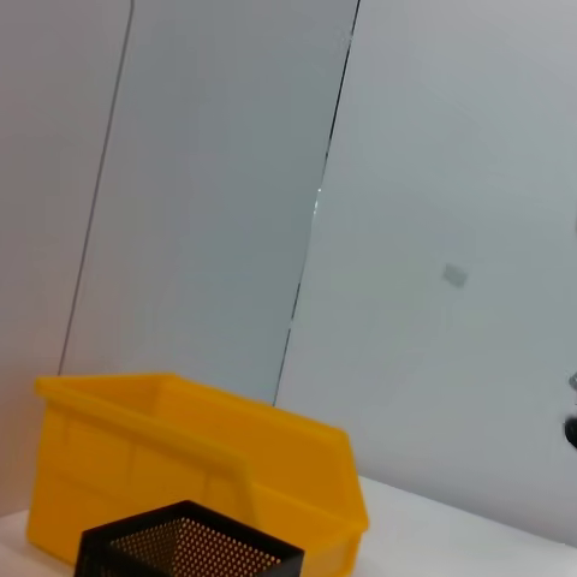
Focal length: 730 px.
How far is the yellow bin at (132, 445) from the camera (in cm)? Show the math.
Real span ≈ 22.9 cm
Opposite edges: (39, 464), (358, 482)
Span in pixels = √((358 − 39)² + (482 − 464)²) = 320 px
Depth = focal length × real span ÷ span in pixels = 730 × 22.9 ÷ 320 = 52.2 cm
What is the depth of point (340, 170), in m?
0.96
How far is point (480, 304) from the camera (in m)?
0.89
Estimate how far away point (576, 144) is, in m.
0.86
